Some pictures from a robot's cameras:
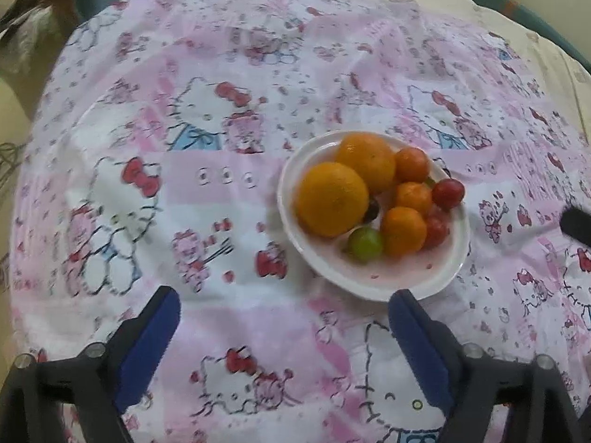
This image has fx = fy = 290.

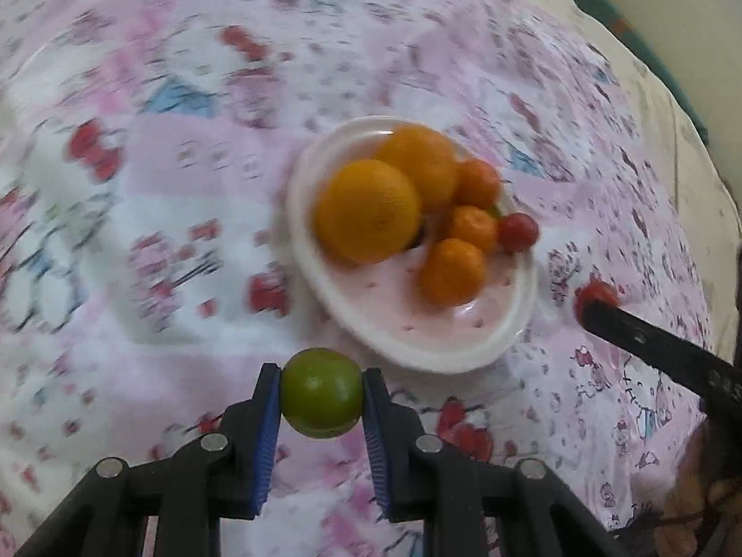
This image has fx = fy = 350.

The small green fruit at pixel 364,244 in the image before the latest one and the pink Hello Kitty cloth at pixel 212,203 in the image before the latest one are 14 cm apart.
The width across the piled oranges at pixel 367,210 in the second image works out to 7 cm.
